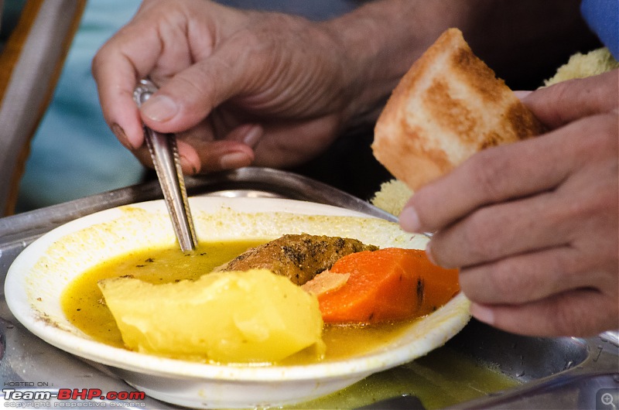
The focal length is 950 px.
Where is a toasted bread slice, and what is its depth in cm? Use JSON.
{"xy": [446, 114], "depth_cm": 35.2}
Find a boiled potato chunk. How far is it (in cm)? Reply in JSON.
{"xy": [217, 317], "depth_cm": 34.3}
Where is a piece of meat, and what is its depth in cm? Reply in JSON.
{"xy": [296, 255], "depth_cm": 42.4}
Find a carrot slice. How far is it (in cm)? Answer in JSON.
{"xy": [388, 286], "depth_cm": 39.2}
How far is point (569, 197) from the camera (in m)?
0.317
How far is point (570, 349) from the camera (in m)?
0.404
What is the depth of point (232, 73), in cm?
59.8
